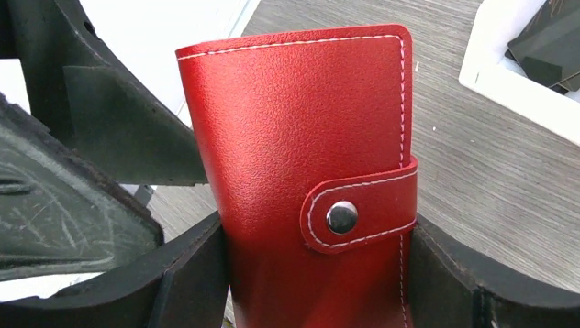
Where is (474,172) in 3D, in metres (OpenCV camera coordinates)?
(0.161, 0.008, 0.330)

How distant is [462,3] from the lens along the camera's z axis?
1.207ft

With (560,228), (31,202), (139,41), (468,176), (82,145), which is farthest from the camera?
(139,41)

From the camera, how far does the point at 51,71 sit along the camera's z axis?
163 millimetres

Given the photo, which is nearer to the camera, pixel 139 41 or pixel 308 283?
pixel 308 283

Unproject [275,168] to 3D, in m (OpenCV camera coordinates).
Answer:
(-0.004, 0.001, 0.110)

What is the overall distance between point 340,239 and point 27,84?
0.458 feet

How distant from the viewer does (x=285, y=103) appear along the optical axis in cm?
10.6

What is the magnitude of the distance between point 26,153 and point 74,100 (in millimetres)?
74

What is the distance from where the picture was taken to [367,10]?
426mm

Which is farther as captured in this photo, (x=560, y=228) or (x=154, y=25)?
(x=154, y=25)

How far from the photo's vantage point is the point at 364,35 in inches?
4.13

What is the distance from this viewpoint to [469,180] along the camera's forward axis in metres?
0.332

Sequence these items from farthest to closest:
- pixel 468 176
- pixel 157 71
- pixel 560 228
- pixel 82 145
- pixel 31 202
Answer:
1. pixel 157 71
2. pixel 468 176
3. pixel 560 228
4. pixel 82 145
5. pixel 31 202

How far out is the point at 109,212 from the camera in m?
0.103

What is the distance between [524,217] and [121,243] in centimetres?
30.5

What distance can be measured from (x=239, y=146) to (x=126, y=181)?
8.5 cm

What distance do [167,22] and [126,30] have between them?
0.186ft

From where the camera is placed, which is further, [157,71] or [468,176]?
[157,71]

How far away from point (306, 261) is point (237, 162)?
35 millimetres

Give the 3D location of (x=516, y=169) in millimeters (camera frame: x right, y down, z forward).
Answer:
(188, 4, 313)

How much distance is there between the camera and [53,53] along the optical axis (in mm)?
161

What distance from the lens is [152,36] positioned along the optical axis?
552 mm
